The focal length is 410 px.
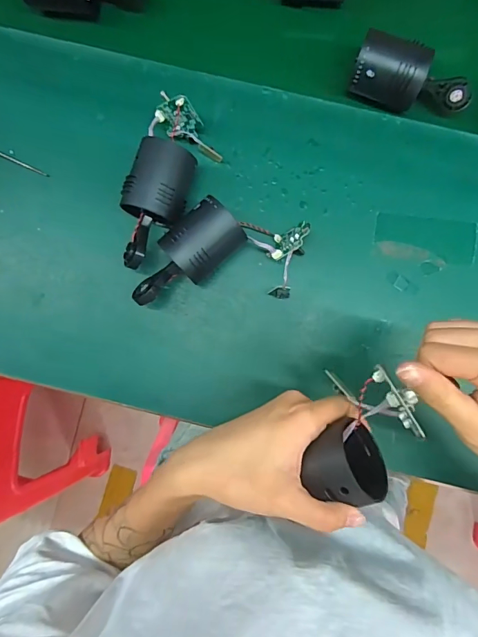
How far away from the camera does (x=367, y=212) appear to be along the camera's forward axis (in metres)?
0.41

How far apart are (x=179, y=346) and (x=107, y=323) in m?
0.08

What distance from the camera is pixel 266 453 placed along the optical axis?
0.26 m

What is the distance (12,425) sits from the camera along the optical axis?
73.6 cm

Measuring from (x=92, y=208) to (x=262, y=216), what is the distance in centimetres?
17.5

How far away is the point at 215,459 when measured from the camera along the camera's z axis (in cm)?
26.6

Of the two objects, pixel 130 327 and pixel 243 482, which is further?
pixel 130 327

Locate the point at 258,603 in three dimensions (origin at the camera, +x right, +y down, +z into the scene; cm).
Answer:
(1.1, 15.6, 22.7)

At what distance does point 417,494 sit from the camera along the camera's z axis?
1163 mm

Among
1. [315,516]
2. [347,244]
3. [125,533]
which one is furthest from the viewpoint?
[347,244]

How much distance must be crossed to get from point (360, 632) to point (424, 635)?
0.03 metres

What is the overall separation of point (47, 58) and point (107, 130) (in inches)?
3.86

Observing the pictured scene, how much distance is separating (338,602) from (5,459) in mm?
680

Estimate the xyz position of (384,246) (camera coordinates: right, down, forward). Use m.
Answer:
(0.145, -0.072, 0.407)

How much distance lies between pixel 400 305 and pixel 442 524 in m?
0.98

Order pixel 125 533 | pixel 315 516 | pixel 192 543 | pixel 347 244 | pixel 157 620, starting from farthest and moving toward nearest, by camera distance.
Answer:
pixel 347 244 → pixel 125 533 → pixel 192 543 → pixel 315 516 → pixel 157 620

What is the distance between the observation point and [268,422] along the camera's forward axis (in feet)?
0.90

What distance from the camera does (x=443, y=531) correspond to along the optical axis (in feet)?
3.61

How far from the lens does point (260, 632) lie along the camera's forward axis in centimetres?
21.4

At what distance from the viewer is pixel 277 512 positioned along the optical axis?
249 millimetres

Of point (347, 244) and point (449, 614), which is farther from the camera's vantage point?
point (347, 244)

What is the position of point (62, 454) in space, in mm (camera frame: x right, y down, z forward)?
(-470, 363, 1116)

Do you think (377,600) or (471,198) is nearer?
(377,600)
